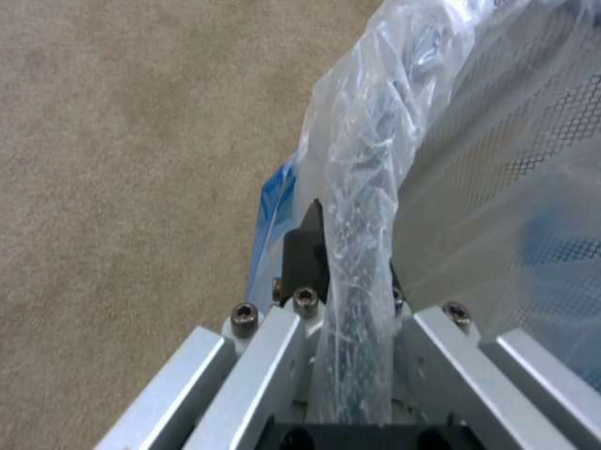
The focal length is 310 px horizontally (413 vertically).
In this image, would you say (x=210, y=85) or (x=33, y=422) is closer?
(x=33, y=422)

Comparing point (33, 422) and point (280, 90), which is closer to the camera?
point (33, 422)

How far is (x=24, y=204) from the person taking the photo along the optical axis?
1.163 feet

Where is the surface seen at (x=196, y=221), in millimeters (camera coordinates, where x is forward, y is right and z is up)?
(394, -138, 6)

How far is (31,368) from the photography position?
309mm

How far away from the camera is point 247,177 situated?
1.409 feet

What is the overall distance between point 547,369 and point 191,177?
405 mm

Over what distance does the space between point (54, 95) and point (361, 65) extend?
47.1 centimetres

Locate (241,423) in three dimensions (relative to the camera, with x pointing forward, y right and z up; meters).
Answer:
(0.062, -0.013, -0.030)

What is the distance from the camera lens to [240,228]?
0.405 metres

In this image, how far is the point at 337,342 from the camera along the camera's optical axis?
94mm

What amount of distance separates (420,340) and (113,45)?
530 mm

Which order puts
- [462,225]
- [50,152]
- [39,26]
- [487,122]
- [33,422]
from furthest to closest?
[39,26]
[50,152]
[33,422]
[462,225]
[487,122]

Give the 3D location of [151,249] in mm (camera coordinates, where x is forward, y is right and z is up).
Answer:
(371, -186, -20)

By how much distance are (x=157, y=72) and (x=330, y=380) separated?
469 mm

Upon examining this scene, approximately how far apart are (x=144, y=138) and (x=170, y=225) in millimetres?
106

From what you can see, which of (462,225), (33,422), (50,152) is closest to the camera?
(462,225)

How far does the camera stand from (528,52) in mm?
155

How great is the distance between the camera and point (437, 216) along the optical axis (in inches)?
8.76

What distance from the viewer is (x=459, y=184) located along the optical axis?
0.207m

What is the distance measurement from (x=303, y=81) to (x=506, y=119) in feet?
1.222

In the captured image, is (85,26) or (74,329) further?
(85,26)

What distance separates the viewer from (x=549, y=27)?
0.149 m
